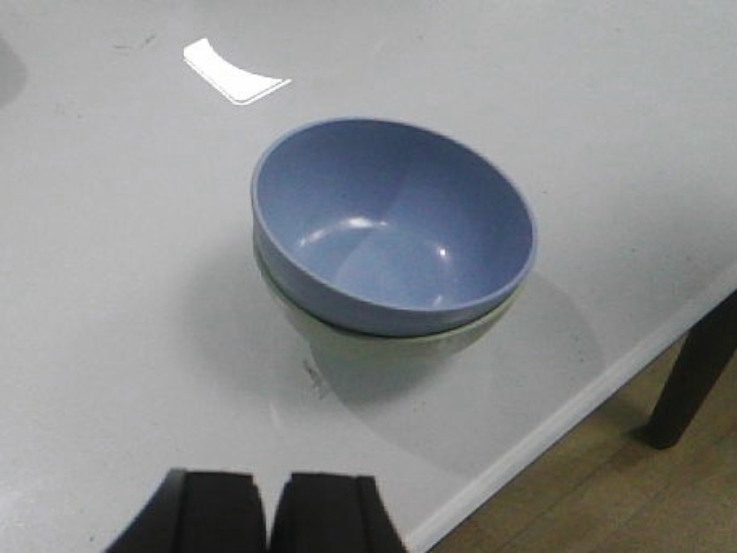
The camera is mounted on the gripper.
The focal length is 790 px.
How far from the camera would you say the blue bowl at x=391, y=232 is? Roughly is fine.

17 inches.

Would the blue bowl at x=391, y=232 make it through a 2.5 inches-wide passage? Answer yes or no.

No.

